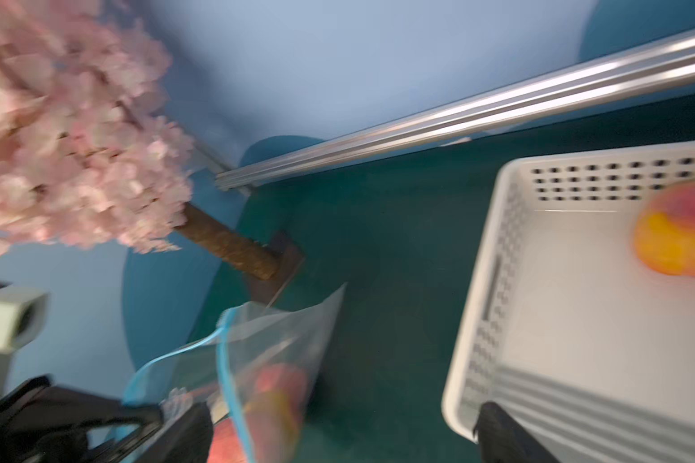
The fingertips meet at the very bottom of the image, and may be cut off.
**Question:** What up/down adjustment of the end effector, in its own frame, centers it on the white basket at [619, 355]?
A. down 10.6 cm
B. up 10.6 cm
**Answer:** A.

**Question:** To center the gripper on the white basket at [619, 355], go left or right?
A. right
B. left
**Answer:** A.

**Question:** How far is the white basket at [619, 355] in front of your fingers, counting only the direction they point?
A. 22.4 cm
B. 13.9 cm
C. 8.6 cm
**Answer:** B.

